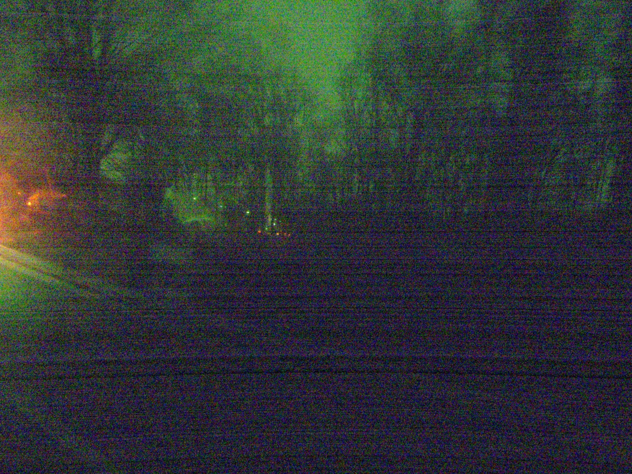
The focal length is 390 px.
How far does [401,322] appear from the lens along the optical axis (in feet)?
24.7

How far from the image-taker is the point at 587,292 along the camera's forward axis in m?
7.24

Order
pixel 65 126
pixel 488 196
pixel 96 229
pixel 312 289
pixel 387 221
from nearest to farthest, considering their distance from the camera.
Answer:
pixel 387 221 → pixel 312 289 → pixel 488 196 → pixel 96 229 → pixel 65 126

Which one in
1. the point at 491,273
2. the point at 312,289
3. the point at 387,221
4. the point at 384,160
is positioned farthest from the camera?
the point at 491,273

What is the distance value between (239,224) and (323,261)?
315 centimetres

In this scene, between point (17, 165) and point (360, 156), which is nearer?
point (360, 156)

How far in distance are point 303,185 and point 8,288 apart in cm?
526

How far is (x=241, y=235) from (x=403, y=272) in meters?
3.70

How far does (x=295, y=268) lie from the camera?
783cm

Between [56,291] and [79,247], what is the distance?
923cm

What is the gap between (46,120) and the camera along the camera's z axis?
2378 cm

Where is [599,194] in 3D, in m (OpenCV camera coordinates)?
(5.92, -0.86, 7.79)

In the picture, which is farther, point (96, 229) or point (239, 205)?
point (96, 229)

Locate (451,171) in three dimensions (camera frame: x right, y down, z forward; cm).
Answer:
(387, -180, 1095)

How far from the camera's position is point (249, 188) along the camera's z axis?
9.25m

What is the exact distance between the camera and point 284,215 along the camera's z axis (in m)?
8.11

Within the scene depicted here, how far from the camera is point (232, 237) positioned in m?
8.98

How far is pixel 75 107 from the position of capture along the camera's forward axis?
550 inches

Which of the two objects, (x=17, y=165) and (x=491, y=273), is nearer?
(x=491, y=273)

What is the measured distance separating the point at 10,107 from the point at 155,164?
4.71 metres

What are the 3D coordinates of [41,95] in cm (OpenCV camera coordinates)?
(-961, -476, 1449)

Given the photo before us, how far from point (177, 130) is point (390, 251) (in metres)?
9.47

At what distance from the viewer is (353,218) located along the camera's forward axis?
702cm
